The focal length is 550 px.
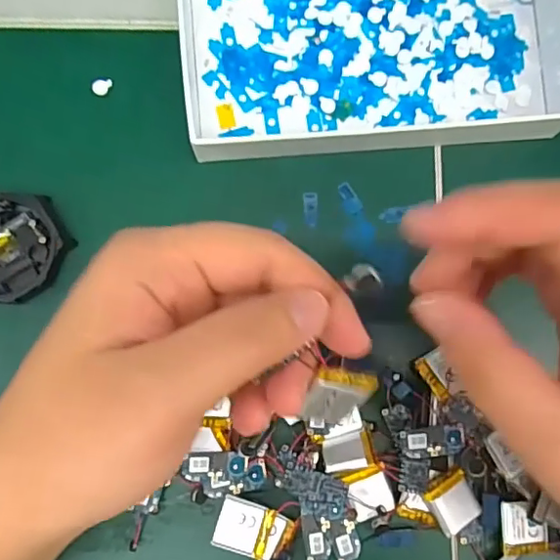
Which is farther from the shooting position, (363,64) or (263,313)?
(363,64)

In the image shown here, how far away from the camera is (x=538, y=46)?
27.4 cm

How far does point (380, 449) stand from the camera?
247mm

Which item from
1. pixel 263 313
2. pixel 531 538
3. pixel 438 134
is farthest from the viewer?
pixel 438 134

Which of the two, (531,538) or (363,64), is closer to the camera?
(531,538)

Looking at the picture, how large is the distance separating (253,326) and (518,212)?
73 millimetres

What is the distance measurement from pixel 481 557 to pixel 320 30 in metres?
0.254

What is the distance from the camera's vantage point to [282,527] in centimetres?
23.4

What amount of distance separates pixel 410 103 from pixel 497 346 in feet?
0.520

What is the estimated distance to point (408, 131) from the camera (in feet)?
0.881

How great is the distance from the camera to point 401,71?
0.270 metres

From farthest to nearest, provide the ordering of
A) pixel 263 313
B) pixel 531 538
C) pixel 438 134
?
1. pixel 438 134
2. pixel 531 538
3. pixel 263 313

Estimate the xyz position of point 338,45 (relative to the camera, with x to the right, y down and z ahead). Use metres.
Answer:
(0.028, -0.113, 0.271)

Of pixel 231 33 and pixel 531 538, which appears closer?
pixel 531 538

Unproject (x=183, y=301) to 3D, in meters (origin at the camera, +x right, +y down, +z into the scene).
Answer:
(-0.027, 0.006, 0.156)

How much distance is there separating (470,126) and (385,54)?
54mm

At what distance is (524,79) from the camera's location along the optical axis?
27.3 centimetres

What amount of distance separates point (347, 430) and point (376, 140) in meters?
0.138

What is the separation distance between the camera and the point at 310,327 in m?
0.155

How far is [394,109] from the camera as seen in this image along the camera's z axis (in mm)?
270

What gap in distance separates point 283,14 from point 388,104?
0.067 meters

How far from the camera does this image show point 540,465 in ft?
0.491

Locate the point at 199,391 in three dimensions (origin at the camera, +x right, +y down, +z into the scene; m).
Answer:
(-0.020, 0.028, 0.137)
